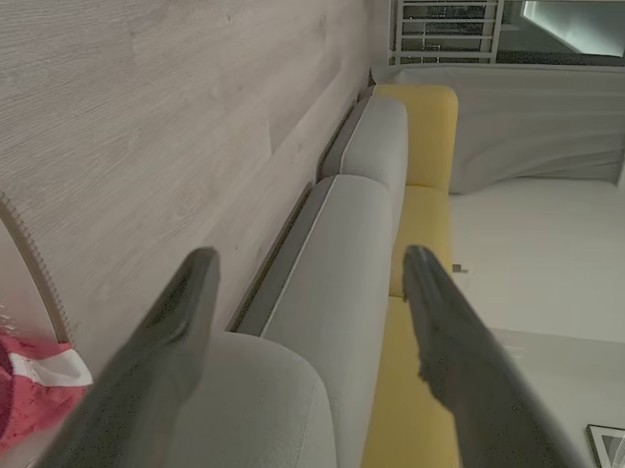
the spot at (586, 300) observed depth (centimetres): 262.6
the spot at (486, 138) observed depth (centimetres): 363.6
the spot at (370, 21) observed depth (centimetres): 336.1
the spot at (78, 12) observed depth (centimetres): 60.4
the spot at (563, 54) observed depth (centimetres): 357.0
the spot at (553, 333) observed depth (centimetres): 241.7
